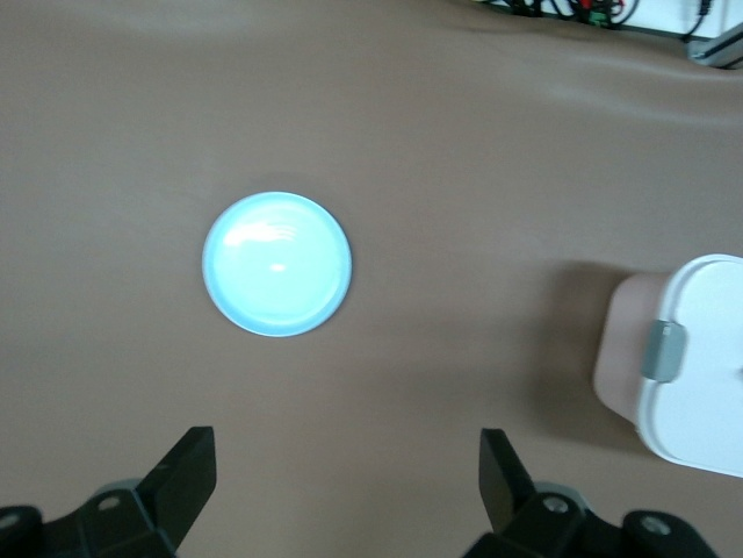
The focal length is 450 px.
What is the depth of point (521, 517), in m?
0.102
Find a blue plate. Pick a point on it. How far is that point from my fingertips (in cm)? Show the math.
Where the fingertips would meet: at (346, 454), depth ~ 16.4 cm
Blue plate: at (276, 252), depth ~ 58.7 cm
Ahead = object depth - fingertip depth = 58.7 - 16.4 = 42.3 cm
Right of the fingertips ~ -11.8 cm
Down from the fingertips ~ -10.3 cm
Distance = sqrt(ahead**2 + right**2 + down**2) = sqrt(42.3**2 + (-11.8)**2 + (-10.3)**2) = 45.1 cm
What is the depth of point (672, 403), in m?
0.490
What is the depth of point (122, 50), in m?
0.566
